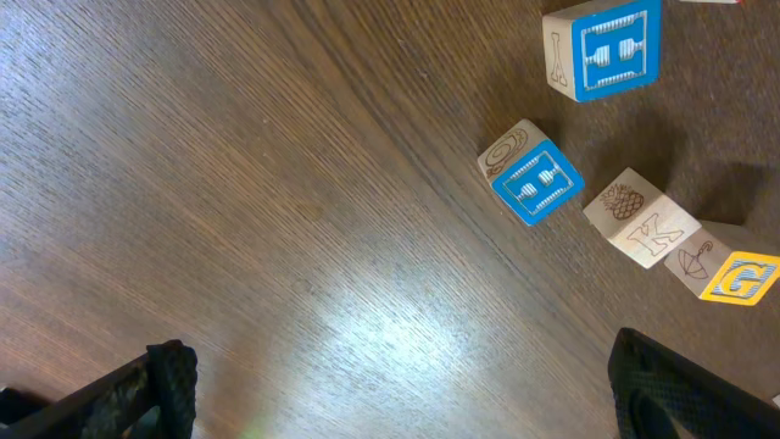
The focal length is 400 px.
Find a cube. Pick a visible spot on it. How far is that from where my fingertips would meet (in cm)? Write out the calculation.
Where the fingertips would meet: at (386, 360), depth ≈ 9.5 cm
Cube: at (724, 262), depth ≈ 18.6 cm
Ahead = object depth - fingertip depth = 18.6 - 9.5 = 9.1 cm
Right of the fingertips ≈ 16.0 cm
Down from the fingertips ≈ -1.3 cm
Total distance = √(ahead² + right² + down²) = √(9.1² + 16.0² + (-1.3)²) = 18.5 cm
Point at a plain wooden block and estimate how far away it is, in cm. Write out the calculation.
Position in the image: (640, 220)
Edge pixels: (618, 247), (662, 193)
Apparent size = √((662 - 618)² + (247 - 193)²) = 70 px
Actual size ≈ 2.9 cm
Depth = focal length · actual size / apparent size = 400 · 2.9 / 70 = 16.6 cm
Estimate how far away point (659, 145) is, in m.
0.189
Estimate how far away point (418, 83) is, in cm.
17.5
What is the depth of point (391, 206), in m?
0.206
